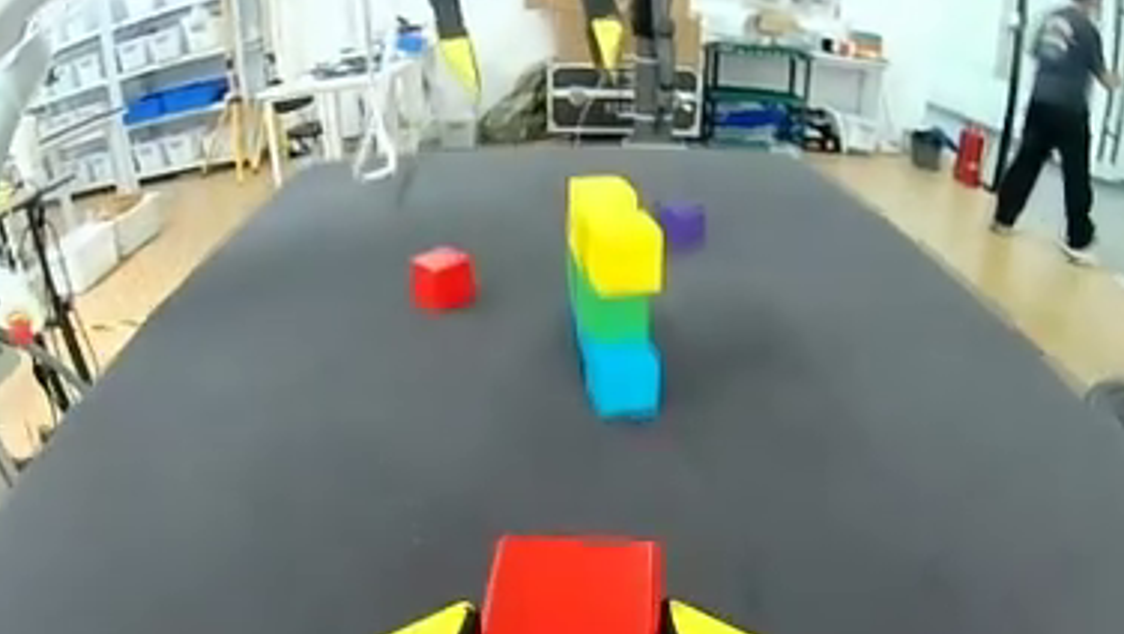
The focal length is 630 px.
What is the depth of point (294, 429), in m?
0.30
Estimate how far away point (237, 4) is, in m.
3.26
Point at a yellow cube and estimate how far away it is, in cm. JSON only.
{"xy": [620, 255], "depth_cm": 28.9}
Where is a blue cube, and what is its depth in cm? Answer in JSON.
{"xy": [620, 372], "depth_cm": 30.9}
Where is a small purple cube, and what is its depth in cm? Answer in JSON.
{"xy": [680, 222], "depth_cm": 49.9}
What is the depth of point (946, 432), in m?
0.31
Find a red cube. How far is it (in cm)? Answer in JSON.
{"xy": [566, 626], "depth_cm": 10.1}
